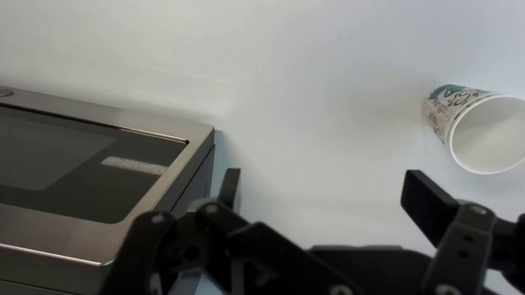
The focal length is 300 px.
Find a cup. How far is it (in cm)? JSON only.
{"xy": [474, 117], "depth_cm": 38.8}
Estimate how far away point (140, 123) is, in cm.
41.4
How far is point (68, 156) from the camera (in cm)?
32.9
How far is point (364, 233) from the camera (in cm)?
52.0
